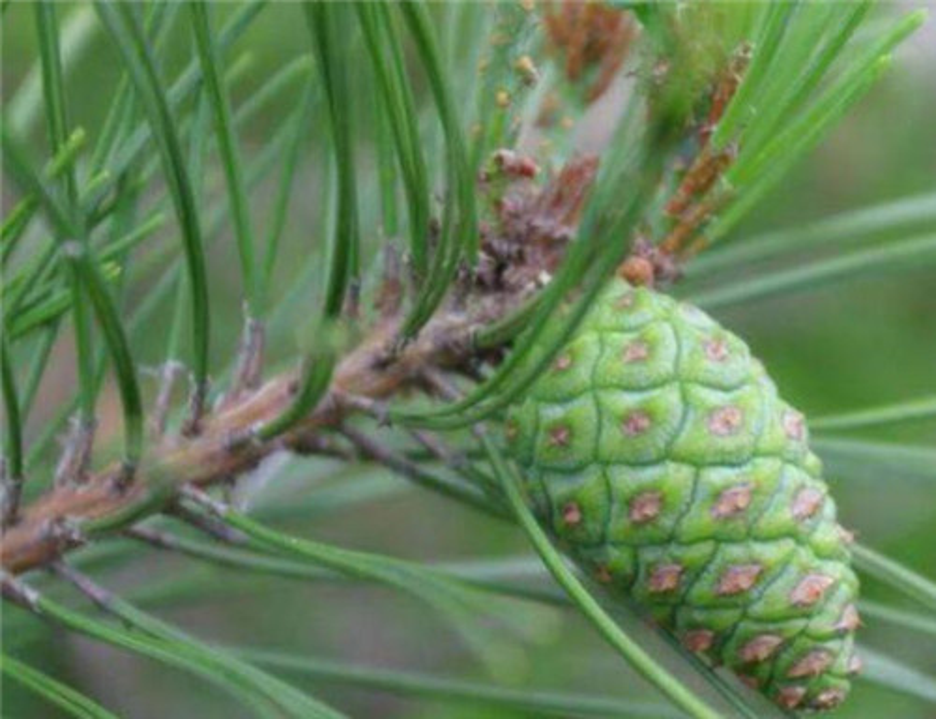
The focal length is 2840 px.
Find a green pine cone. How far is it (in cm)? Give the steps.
Pixel: (693, 493)
Edges: (577, 332), (839, 699)
Size in the image = √((839 - 577)² + (699 - 332)²) = 451 px
Physical size ≈ 4.2 cm
Distance = focal length · physical size / size in the image = 2840 · 4.2 / 451 = 26.4 cm
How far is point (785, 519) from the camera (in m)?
0.26
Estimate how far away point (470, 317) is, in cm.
28.2
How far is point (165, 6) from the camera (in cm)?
27.7
